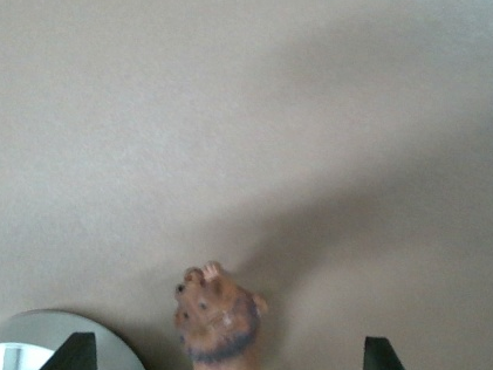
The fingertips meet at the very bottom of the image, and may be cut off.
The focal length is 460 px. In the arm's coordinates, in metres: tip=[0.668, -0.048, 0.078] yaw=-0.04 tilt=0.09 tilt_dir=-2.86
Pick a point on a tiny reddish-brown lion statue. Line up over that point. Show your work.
Tiny reddish-brown lion statue: at (223, 356)
Going straight down, the gripper lands at: (236, 341)
Gap right in the image ≈ -0.006 m
Gap up in the image ≈ -0.006 m
Image right, in the arm's axes = (cos(yaw), sin(yaw)) = (cos(-0.04), sin(-0.04)) = (0.999, -0.040)
Image up, in the arm's axes = (-sin(yaw), cos(yaw)) = (0.040, 0.999)
Move = gap right * image right + gap up * image up = -0.006 * (0.999, -0.040) + (-0.006) * (0.040, 0.999) = (-0.006, -0.006) m
Target = tip + move = (0.668, -0.048) + (-0.006, -0.006) = (0.662, -0.054) m
Length of the move = sqrt((-0.006)^2 + (-0.006)^2) = 0.008 m
Lined up before moving (within 0.02 m)? 0.008 < 0.02, so yes
